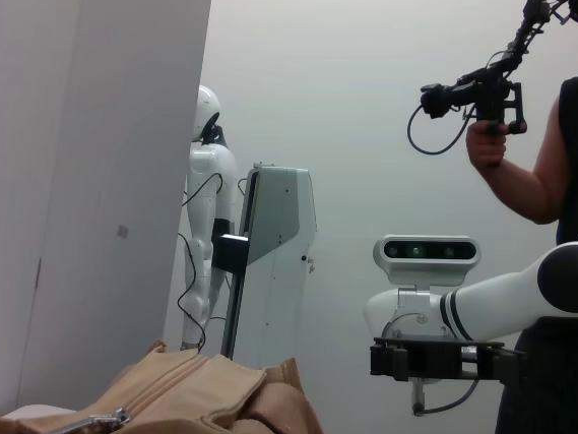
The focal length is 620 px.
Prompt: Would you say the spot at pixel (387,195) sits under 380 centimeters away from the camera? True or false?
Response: True.

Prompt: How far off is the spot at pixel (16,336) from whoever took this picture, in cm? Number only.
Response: 90.4

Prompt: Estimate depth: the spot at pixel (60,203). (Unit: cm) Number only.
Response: 95.7

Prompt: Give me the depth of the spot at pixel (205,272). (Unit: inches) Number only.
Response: 88.5

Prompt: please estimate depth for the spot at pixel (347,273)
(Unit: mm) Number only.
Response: 2848

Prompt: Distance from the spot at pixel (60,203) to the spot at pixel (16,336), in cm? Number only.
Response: 20.7

